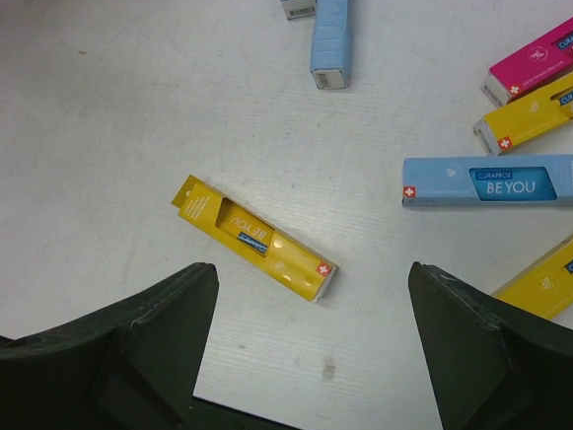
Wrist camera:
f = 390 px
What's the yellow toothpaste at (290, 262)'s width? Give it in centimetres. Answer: 3.9 centimetres
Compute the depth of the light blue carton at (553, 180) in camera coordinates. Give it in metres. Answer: 0.316 metres
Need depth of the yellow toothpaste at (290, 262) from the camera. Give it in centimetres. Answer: 34.3 centimetres
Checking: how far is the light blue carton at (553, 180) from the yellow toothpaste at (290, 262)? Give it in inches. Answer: 9.1 inches
